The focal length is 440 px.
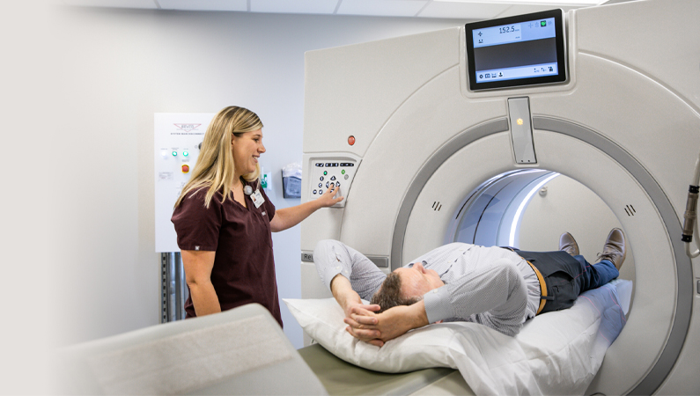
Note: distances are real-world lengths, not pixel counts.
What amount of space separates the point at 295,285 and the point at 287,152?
0.96 m

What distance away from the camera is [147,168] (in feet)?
9.89

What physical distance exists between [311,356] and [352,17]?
2.64m

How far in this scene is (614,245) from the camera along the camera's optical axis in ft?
6.97

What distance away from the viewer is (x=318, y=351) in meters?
1.29

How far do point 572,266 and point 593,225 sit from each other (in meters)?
0.49

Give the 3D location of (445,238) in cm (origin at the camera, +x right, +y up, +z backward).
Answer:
(36, -15, -166)

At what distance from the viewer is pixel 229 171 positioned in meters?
1.45

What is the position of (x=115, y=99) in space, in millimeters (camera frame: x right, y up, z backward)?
(-192, 81, -362)

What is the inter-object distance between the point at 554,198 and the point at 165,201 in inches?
90.5

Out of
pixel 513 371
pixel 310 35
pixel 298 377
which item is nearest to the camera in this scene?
pixel 298 377

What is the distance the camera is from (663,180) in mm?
1256

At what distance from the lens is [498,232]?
87.7 inches

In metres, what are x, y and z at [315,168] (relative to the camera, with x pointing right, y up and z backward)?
(-0.14, 0.12, -1.80)

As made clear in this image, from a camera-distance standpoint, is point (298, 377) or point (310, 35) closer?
point (298, 377)

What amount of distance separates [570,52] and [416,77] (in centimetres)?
49

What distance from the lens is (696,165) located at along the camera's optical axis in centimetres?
115

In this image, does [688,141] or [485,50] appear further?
[485,50]

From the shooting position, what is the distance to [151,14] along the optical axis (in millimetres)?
2996

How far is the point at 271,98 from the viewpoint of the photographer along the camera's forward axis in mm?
3154

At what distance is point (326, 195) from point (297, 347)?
1699 mm

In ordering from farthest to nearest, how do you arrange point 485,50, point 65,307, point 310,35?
point 310,35, point 485,50, point 65,307

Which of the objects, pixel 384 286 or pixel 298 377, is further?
pixel 384 286
